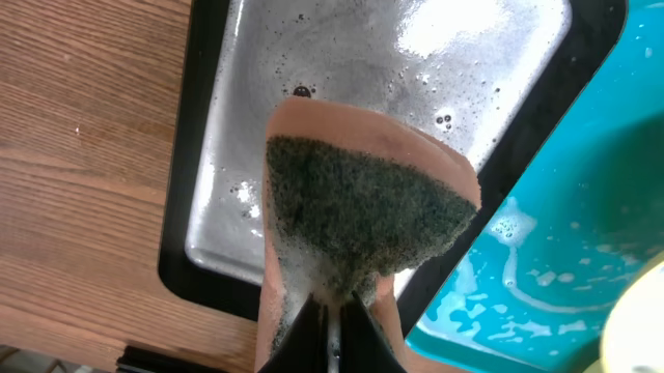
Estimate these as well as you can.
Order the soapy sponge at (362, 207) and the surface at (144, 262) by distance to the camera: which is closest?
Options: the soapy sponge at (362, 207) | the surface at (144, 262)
the soapy sponge at (362, 207)
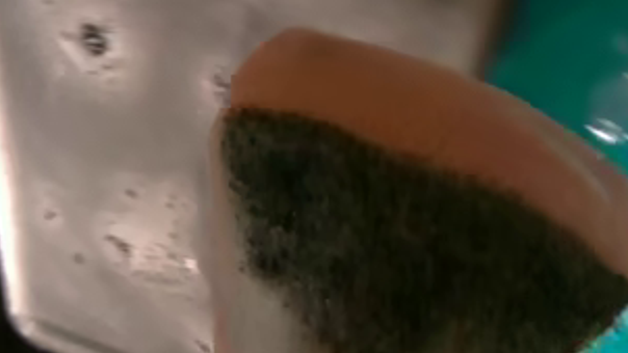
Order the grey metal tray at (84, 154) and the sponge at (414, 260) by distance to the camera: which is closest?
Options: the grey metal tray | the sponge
the sponge
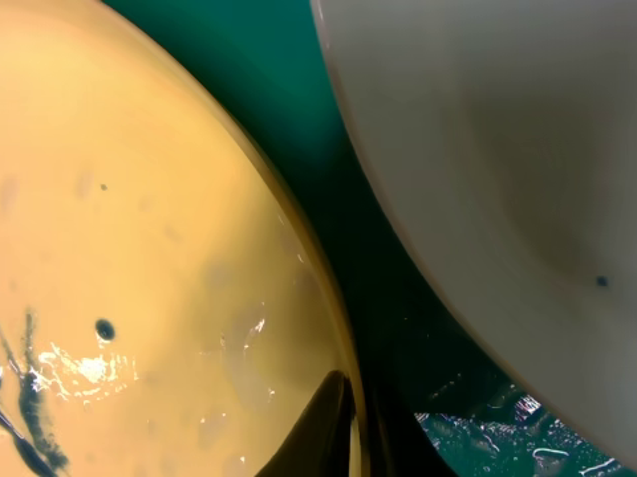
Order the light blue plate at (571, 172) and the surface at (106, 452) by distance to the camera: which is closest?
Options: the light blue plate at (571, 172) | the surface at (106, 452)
the light blue plate at (571, 172)
